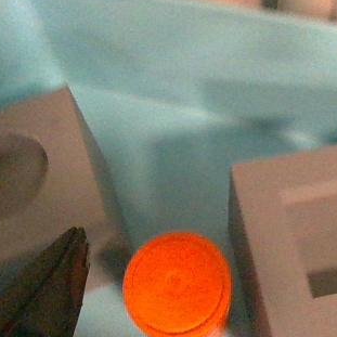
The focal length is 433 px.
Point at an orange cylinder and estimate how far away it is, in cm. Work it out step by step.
Pixel: (177, 290)
Edges: (122, 281), (230, 302)
Size in pixels = sqrt((230 - 122)**2 + (302 - 281)**2) = 110 px
Real size ~ 4.6 cm
Distance = focal length * real size / size in pixels = 433 * 4.6 / 110 = 18.1 cm
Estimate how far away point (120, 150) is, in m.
0.320
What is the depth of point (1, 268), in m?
0.193
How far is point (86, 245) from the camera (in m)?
0.101
